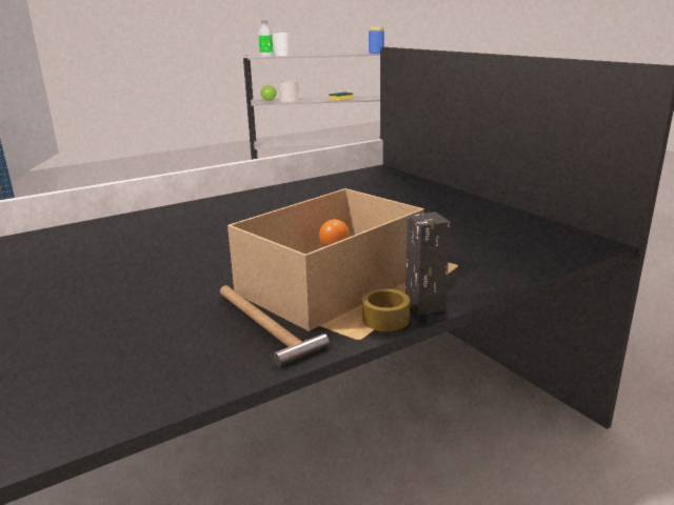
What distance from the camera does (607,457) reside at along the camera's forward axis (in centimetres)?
168.6

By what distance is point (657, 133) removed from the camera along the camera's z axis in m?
1.457

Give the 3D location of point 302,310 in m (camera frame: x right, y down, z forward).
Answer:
(-0.070, 0.120, 1.198)

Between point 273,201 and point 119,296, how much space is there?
767 millimetres

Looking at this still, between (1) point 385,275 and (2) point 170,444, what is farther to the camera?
(2) point 170,444

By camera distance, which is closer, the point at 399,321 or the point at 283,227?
the point at 399,321

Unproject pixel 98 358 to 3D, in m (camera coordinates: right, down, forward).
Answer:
(-0.461, 0.205, 1.128)

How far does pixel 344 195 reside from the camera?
1553mm

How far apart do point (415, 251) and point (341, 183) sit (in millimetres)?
1038

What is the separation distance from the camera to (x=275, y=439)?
5.864ft

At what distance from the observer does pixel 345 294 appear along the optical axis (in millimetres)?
1258

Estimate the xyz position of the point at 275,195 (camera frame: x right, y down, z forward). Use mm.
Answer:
(-221, -206, 2094)

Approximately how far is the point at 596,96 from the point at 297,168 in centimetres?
109.3

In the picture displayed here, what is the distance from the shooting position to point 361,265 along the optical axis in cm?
127.1

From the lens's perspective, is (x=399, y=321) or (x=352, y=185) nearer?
(x=399, y=321)

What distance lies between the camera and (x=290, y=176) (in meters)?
2.242

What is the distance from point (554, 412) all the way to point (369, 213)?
944mm

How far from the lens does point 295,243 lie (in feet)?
4.820

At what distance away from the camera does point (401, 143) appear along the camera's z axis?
2.327m

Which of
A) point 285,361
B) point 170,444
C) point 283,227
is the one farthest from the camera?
point 170,444

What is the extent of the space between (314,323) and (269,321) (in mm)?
94

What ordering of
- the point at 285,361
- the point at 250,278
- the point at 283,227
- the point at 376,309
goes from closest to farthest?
the point at 285,361 < the point at 376,309 < the point at 250,278 < the point at 283,227

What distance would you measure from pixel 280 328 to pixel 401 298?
267 mm
